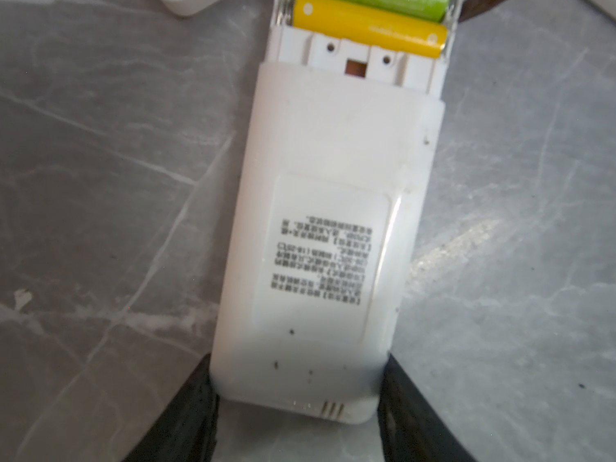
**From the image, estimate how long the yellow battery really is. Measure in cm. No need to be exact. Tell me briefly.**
Roughly 4 cm at its longest.

